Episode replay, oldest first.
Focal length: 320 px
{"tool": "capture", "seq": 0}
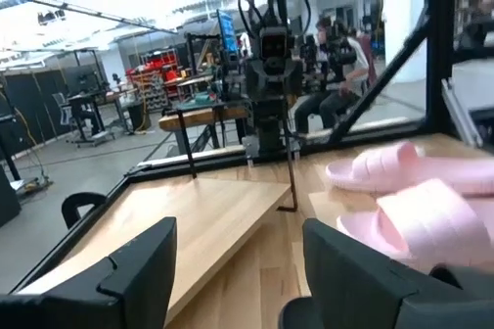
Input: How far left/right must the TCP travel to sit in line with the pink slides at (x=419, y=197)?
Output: 8.4 inches right
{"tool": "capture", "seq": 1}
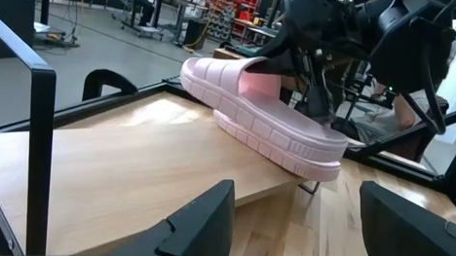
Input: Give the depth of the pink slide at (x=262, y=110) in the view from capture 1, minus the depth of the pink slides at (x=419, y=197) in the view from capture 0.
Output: 2.7 inches
